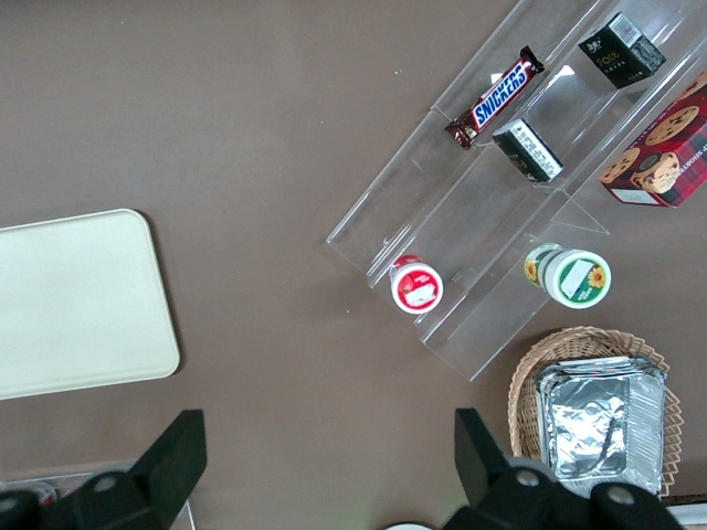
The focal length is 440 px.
Tell me if the cream tray is nearer to the camera than 1000 mm.
yes
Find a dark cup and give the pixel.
dark cup not visible
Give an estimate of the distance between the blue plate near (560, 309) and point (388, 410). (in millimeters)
not in view
Distance from point (450, 433) to point (322, 41), in millimeters?
about 588 mm
